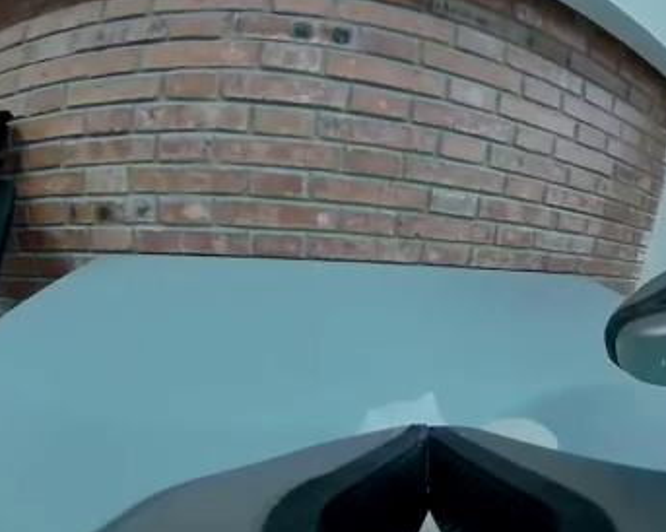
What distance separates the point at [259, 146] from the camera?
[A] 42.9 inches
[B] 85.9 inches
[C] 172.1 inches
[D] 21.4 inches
[D] 21.4 inches
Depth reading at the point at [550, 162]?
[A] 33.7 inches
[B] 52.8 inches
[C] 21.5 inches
[C] 21.5 inches
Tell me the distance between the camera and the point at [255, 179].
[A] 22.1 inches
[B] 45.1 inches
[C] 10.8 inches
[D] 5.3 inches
[A] 22.1 inches
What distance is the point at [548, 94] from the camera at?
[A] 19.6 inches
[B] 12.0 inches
[A] 19.6 inches
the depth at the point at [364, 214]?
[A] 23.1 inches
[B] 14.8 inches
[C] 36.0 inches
[A] 23.1 inches
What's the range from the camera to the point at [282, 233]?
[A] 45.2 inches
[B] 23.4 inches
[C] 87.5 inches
[B] 23.4 inches
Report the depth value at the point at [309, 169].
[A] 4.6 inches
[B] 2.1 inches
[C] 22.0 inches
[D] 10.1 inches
[C] 22.0 inches
